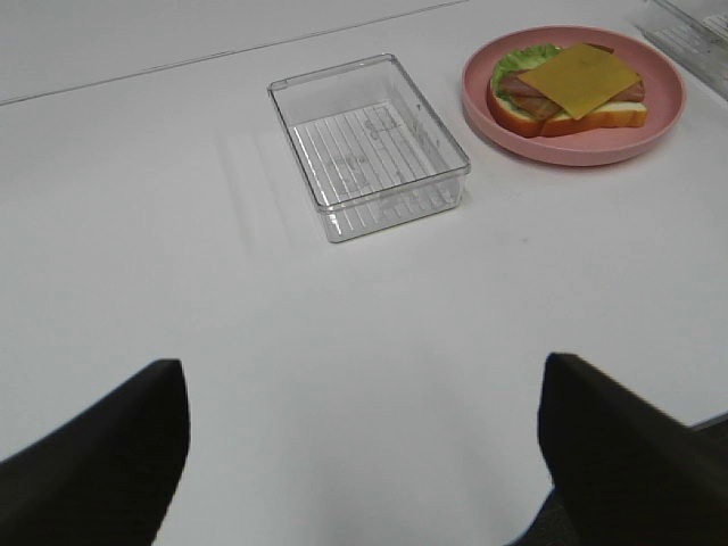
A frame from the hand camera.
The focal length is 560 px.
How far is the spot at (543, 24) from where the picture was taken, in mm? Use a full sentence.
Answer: In camera coordinates, the spot at (543, 24) has a depth of 686 mm.
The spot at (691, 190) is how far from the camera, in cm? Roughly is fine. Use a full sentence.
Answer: From the viewpoint of this photo, the spot at (691, 190) is 49 cm away.
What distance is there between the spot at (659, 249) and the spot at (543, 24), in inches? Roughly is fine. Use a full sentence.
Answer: The direct distance between the spot at (659, 249) and the spot at (543, 24) works out to 14 in.
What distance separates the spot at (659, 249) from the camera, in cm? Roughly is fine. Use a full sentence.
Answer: Along the camera's viewing axis, the spot at (659, 249) is 45 cm out.
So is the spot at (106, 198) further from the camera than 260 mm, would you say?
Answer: yes
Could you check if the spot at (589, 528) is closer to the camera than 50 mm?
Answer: no
